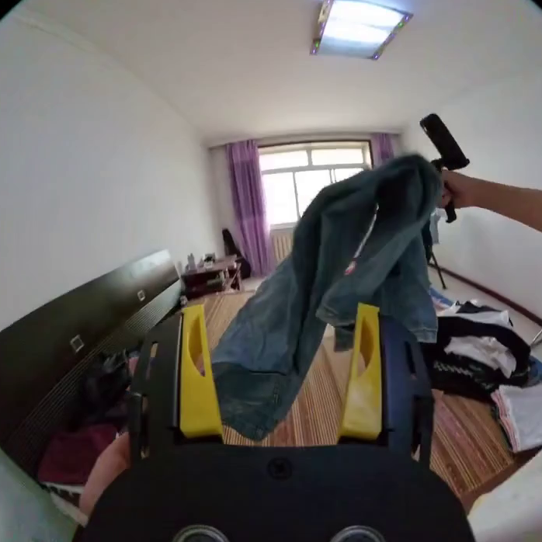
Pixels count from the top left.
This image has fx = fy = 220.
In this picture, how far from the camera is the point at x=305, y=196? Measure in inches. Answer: 179.5 inches.
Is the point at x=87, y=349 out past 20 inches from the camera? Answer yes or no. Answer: Yes.
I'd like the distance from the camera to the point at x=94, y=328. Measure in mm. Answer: 1060 millimetres.
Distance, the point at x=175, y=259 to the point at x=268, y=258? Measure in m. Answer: 2.344 metres.
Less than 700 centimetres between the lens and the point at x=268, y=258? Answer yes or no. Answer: Yes.
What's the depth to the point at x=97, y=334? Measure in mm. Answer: 1069 millimetres.
